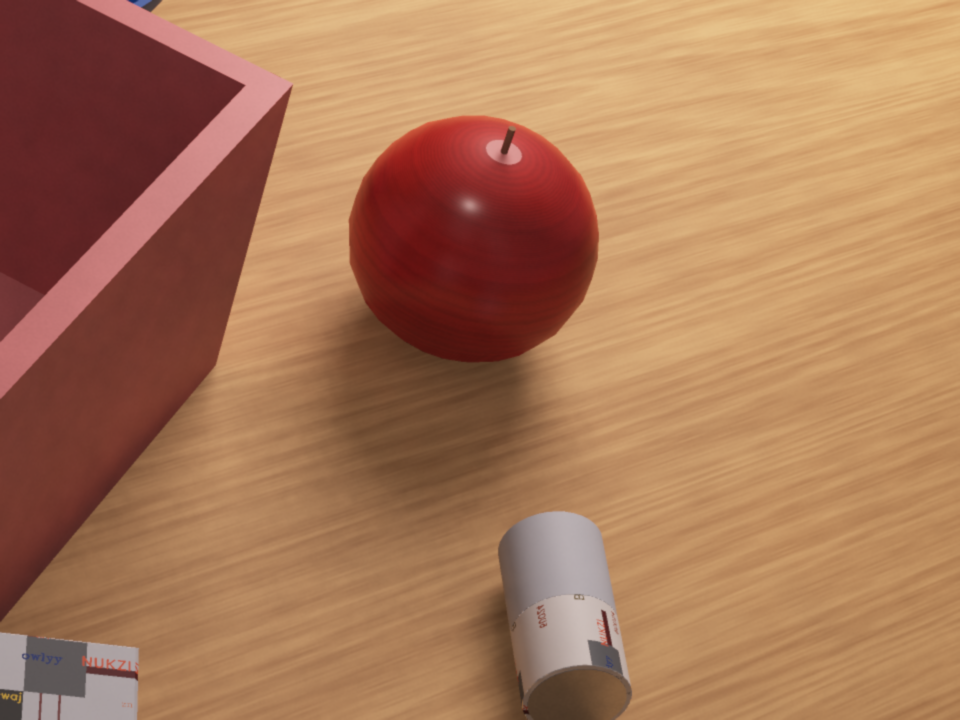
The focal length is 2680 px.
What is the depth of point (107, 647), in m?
0.58
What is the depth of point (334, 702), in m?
0.79
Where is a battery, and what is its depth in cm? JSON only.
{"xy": [563, 619], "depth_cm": 79.7}
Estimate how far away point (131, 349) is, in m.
0.77
